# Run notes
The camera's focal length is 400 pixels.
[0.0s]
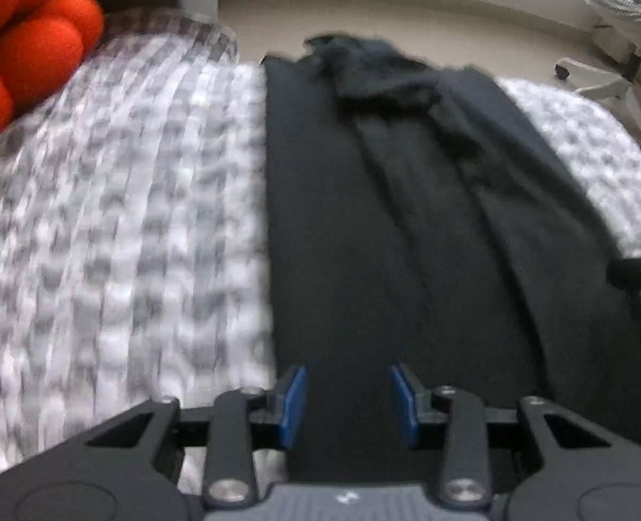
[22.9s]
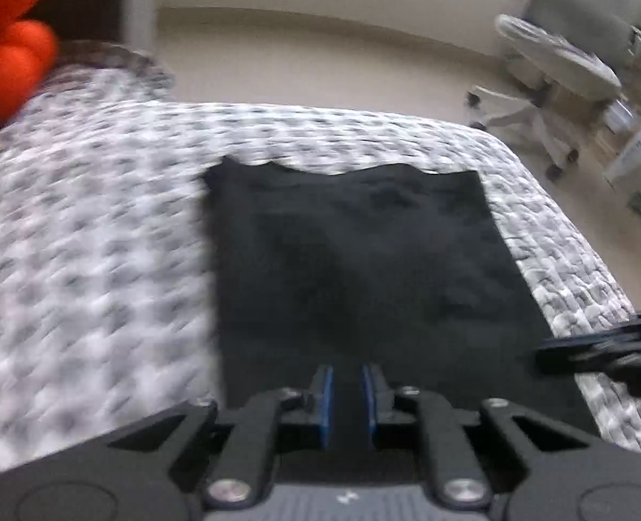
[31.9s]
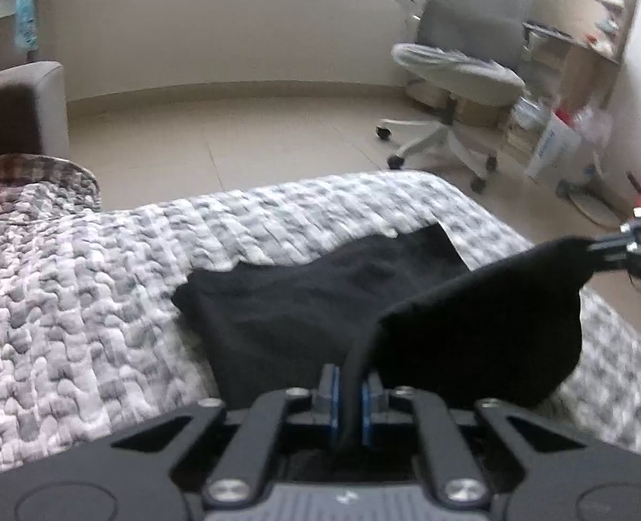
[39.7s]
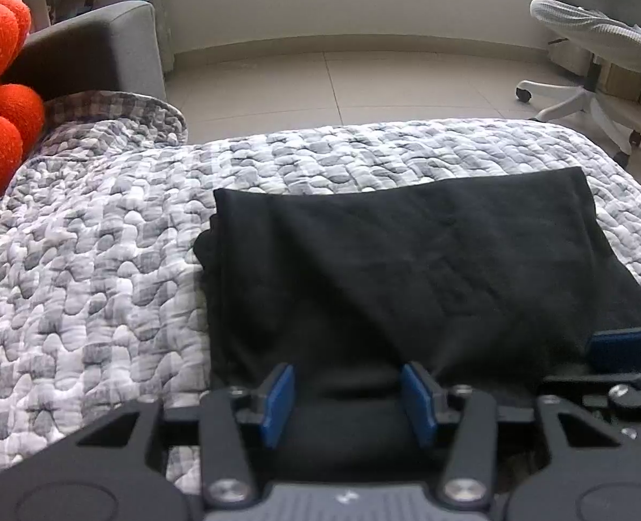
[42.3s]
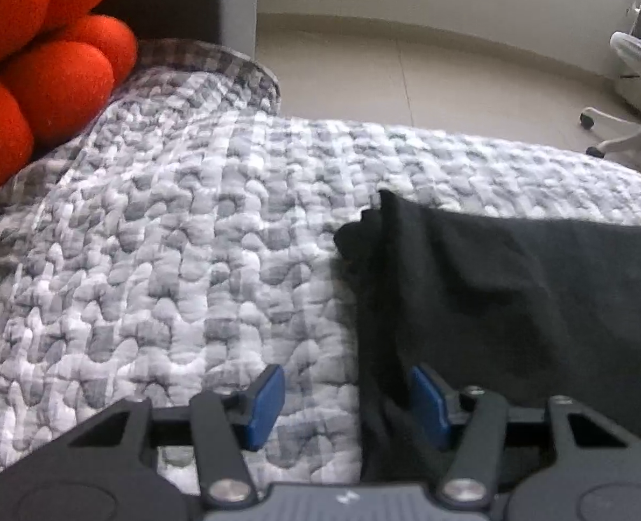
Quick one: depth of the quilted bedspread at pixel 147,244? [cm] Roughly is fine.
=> 23
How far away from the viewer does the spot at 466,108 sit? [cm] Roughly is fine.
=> 131
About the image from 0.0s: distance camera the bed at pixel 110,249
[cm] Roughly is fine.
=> 22
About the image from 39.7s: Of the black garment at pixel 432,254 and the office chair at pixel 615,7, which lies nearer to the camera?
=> black garment
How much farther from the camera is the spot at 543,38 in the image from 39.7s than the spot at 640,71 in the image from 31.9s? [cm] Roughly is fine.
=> 49
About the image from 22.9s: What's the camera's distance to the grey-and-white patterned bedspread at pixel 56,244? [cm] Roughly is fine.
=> 25
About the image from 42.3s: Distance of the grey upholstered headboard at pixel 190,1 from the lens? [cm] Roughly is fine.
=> 43
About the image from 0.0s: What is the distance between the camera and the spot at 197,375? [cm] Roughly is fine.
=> 18
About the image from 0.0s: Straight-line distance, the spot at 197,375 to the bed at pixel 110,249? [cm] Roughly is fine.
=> 10
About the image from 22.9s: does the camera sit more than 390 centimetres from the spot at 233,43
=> no
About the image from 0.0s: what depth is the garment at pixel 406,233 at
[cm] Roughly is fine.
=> 22
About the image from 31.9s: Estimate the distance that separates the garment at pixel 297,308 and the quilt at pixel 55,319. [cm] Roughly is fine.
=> 19
